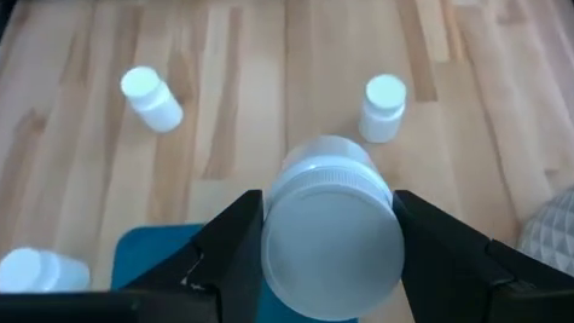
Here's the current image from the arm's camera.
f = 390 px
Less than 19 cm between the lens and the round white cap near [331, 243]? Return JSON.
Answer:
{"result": true}
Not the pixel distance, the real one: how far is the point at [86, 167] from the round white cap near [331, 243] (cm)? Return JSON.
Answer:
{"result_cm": 40.4}
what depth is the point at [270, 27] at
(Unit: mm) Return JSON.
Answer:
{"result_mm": 488}
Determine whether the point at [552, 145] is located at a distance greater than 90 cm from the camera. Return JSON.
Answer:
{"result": false}
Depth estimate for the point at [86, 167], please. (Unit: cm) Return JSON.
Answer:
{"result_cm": 43.0}
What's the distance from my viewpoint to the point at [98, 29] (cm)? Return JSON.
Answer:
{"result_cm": 51.2}
